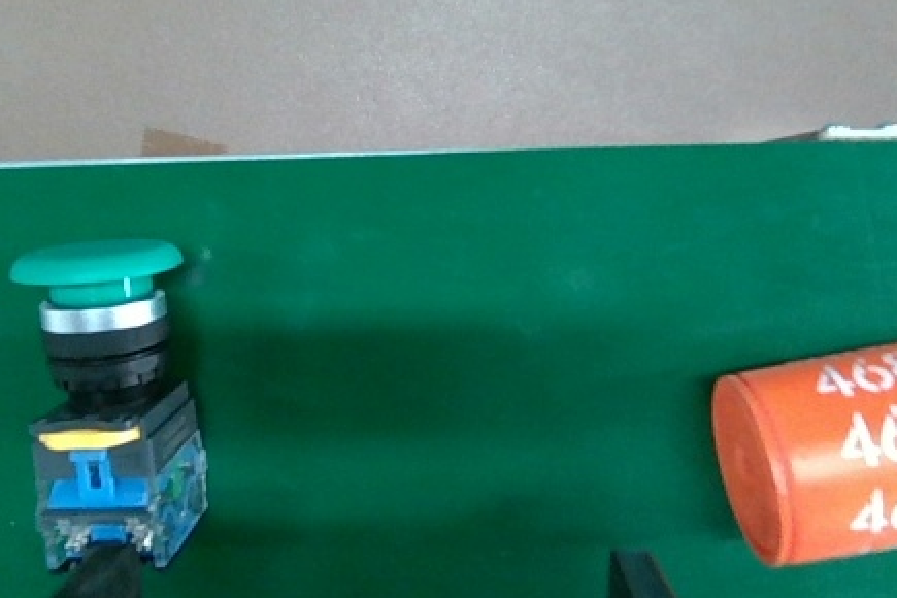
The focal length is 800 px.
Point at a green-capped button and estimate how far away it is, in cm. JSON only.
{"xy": [87, 275], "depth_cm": 18.5}
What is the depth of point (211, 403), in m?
0.212
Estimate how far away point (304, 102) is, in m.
0.276
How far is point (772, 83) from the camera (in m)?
0.272
